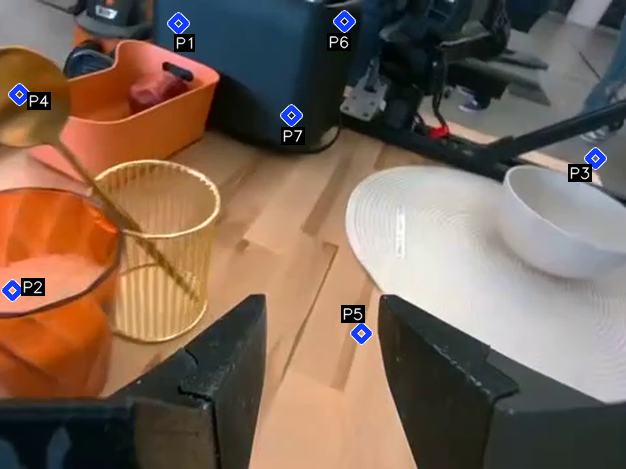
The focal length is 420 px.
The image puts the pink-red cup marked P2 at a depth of 8.1 inches.
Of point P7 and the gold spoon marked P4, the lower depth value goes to the gold spoon marked P4.
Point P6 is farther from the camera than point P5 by 4.4 inches.
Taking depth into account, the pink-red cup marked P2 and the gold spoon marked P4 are 3.9 inches apart.
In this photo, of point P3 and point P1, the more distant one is point P3.
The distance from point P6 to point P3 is 140.4 inches.
